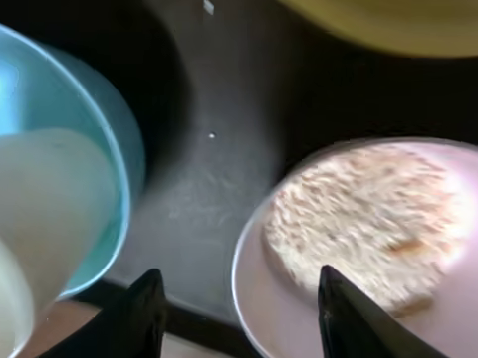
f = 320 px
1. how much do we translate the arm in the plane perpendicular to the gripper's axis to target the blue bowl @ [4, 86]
10.8 centimeters to the left / 4.8 centimeters up
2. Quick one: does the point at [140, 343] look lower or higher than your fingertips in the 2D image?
Lower
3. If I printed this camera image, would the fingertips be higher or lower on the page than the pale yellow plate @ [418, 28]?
Lower
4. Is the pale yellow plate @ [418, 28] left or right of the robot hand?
Right
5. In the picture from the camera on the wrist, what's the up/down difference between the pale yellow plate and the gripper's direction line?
7.2 centimeters up
